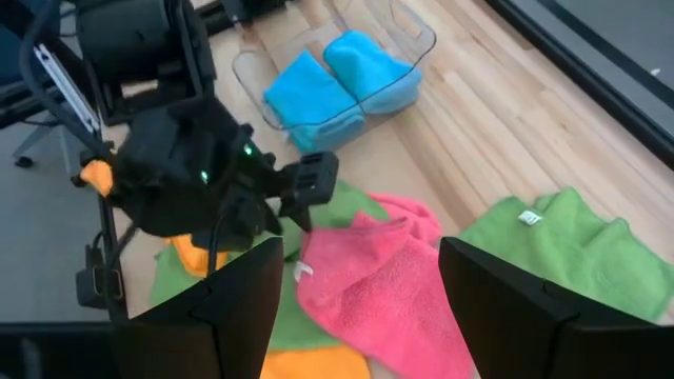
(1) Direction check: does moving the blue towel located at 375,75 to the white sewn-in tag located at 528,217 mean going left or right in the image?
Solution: Right.
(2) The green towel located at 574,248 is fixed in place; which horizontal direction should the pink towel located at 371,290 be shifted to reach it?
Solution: Right.
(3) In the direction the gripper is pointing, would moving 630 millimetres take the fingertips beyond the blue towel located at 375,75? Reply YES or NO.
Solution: YES.
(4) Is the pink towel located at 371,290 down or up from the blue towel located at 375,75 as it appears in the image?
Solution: Down.
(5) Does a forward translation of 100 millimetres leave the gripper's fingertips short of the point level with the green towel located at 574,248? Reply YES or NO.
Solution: YES.
